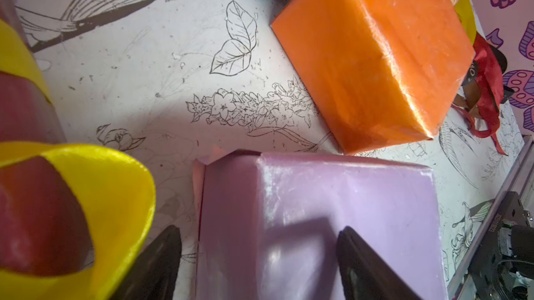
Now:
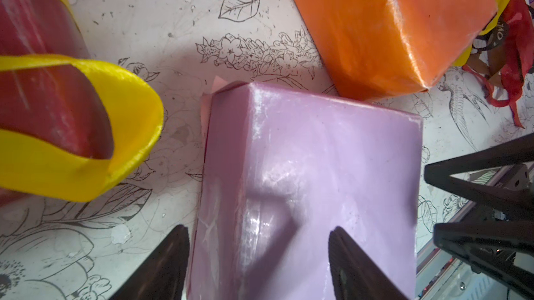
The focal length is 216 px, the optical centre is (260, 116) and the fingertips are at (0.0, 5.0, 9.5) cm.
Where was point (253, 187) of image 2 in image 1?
[269, 291]
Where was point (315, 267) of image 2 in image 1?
out of view
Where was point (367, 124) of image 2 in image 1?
[382, 186]
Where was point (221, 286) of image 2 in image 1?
out of view
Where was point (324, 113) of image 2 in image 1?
[339, 182]
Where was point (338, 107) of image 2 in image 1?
[352, 173]
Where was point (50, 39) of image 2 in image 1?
[4, 133]
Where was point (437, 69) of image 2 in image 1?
[437, 117]
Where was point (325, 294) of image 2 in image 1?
out of view
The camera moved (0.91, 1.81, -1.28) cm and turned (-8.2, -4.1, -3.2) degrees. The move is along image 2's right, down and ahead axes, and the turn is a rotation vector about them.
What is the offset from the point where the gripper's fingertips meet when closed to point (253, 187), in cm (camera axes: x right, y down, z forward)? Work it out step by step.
In image 1: (269, 291)
Lens distortion: small
Corrected for the turn = (269, 291) rotated by (8.2, 4.1, 3.2) degrees = (275, 246)
Shift in y = 246 - 187 = 59 px
Pixels from centre = 246 - 116 = 130 px
Depth = (focal length · move down - pixels from centre · move ahead) / shift = (216 · 1.81 - 130 · (-1.28)) / 59 = (390.96 - (-166.4)) / 59 = 557.36 / 59 = 9.4 cm
Right of the camera ≈ -0.3 cm
Down from the camera ≈ 2.9 cm
From the fingertips = (right, down, depth) - fingertips = (-0.3, 2.9, 9.4) - (0.0, 5.0, 9.5) = (-0.3, -2.1, -0.1) cm
Between the fingers? no
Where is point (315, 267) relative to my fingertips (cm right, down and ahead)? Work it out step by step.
In image 1: out of view, so can't triangulate
Depth by eye ≈ 10.8 cm
Right of the camera ≈ 2.8 cm
Down from the camera ≈ 7.1 cm
From the fingertips = (right, down, depth) - fingertips = (2.8, 7.1, 10.8) - (0.0, 5.0, 9.5) = (2.8, 2.1, 1.3) cm
Between the fingers? no
